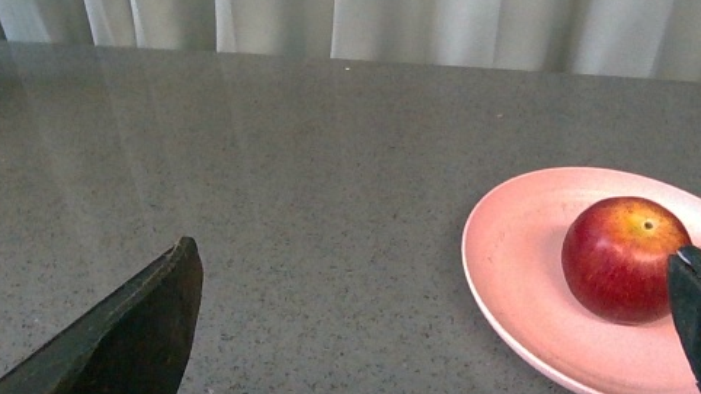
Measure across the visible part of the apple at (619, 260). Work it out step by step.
True size ~ 8.0 cm
Edge pixels: (601, 317), (641, 198)
Apparent size = sqrt((641 - 601)**2 + (317 - 198)**2) = 126 px
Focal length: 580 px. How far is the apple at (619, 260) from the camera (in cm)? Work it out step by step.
Depth = focal length * true size / apparent size = 580 * 8.0 / 126 = 36.8 cm
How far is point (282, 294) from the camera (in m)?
0.408
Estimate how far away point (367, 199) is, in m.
0.502
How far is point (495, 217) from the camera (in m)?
0.459
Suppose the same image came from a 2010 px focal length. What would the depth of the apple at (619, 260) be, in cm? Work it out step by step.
Depth = focal length * true size / apparent size = 2010 * 8.0 / 126 = 127.6 cm
